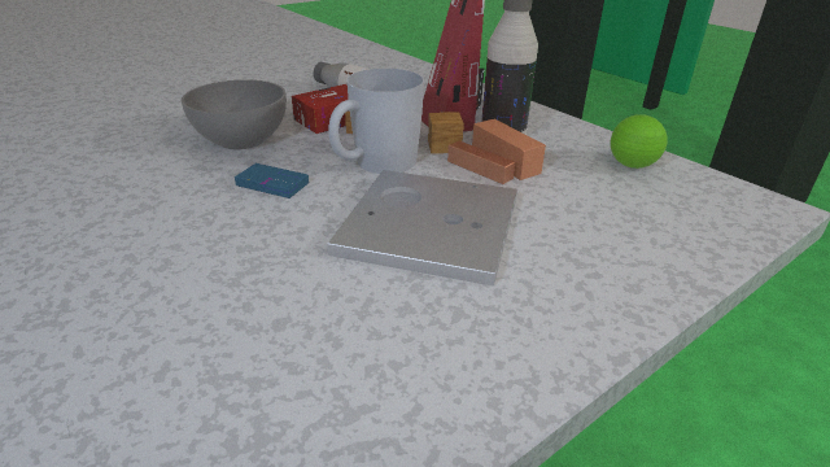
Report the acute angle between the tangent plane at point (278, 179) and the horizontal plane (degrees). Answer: 2
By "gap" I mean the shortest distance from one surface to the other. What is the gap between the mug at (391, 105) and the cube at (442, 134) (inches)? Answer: 0.7
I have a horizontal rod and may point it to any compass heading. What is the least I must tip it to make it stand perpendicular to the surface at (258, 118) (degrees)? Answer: 8
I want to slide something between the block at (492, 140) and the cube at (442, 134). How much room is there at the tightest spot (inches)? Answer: 0.5
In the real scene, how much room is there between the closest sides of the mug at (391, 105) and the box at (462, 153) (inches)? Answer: 1.3
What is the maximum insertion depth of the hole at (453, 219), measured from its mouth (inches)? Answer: 0.3
